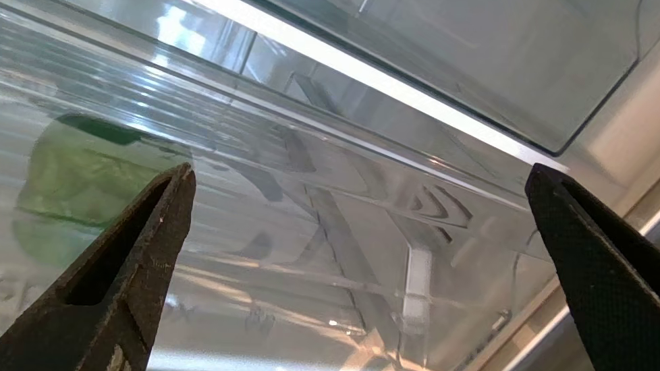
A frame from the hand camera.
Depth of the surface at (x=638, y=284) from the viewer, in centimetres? 8.1 cm.
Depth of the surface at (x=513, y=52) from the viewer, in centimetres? 22.6 cm.
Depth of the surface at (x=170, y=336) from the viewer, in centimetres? 24.9 cm.
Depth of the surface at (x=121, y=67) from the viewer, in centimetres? 19.1 cm.
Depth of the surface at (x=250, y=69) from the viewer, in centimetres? 20.6 cm.
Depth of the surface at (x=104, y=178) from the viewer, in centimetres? 21.5 cm.
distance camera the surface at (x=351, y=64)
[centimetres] 21.1 cm.
